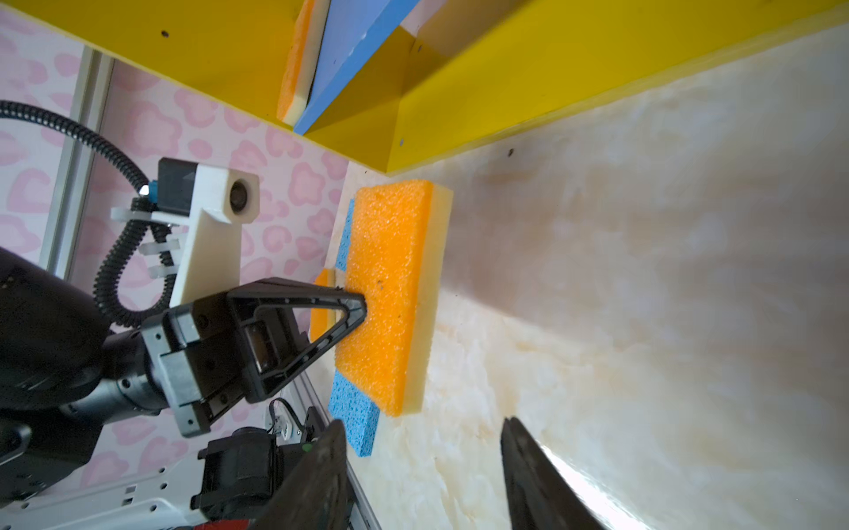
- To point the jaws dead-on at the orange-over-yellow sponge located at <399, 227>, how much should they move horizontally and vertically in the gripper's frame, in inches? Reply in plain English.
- The in-plane displacement from the gripper axis to the orange-over-yellow sponge located at <399, 227> amounts to 0.4 inches to the left and 1.3 inches up.
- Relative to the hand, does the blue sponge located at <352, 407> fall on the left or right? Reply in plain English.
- To bring the tool in line with the blue sponge located at <352, 407>, nudge it left.
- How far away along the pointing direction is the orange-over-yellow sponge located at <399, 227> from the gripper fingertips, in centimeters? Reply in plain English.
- For the fingertips to be even with the orange-over-yellow sponge located at <399, 227>, the arm must advance 9.2 centimeters.
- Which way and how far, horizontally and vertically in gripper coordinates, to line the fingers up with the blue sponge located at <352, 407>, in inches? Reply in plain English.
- To line the gripper up with the blue sponge located at <352, 407> in its own frame, it should move 3.4 inches to the left and 9.3 inches down.
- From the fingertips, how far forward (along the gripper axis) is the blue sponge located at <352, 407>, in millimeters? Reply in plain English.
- Measured along the approach axis, the fingertips are short of the blue sponge located at <352, 407> by 205 millimeters.
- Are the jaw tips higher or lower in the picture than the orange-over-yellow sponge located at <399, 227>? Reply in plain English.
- The jaw tips are lower in the picture.
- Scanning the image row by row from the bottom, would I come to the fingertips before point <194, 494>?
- No.
